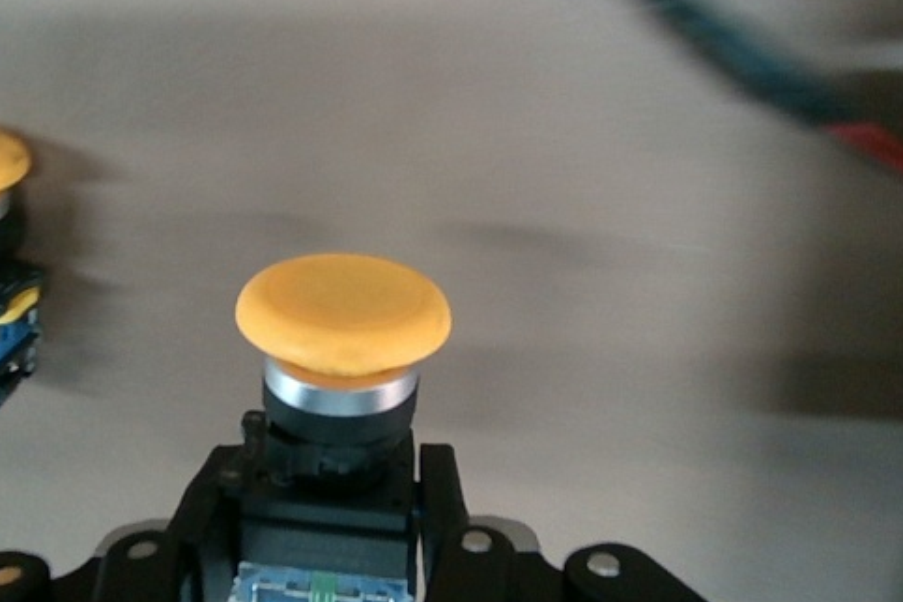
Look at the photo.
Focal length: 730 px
Measured from the camera, the yellow-cap button at 331,315 is 12 cm away.
Measured along its longest side, the yellow-cap button at 331,315 is about 4 cm.
